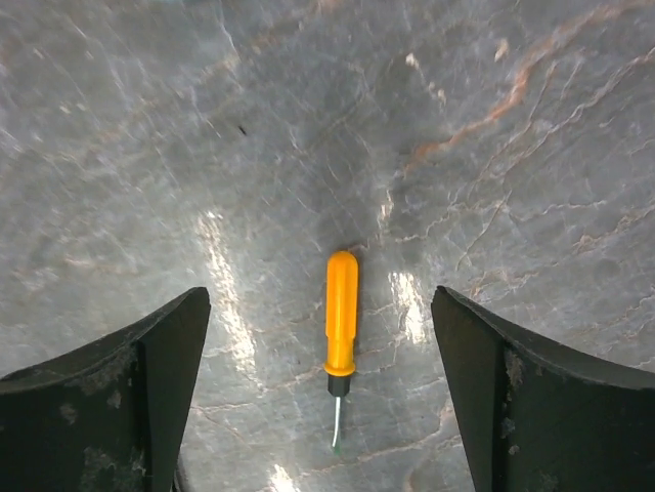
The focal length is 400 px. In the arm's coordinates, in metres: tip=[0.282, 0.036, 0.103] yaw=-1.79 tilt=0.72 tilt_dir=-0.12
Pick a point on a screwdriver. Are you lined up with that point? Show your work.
Screwdriver: at (342, 263)
Where the gripper would land if lowered straight down: (332, 253)
Gap right in the image: about 0.005 m
Gap up in the image: about -0.005 m
Image right, in the arm's axes = (cos(yaw), sin(yaw)) = (cos(-1.79), sin(-1.79)) = (-0.217, -0.976)
Image up, in the arm's axes = (-sin(yaw), cos(yaw)) = (0.976, -0.217)
Move = gap right * image right + gap up * image up = 0.005 * (-0.217, -0.976) + (-0.005) * (0.976, -0.217) = (-0.006, -0.004) m
New position = tip + move = (0.282, 0.036) + (-0.006, -0.004) = (0.276, 0.032) m
Length of the move = sqrt((-0.006)^2 + (-0.004)^2) = 0.007 m
Lined up (within 0.02 m)? 0.007 < 0.02, so yes
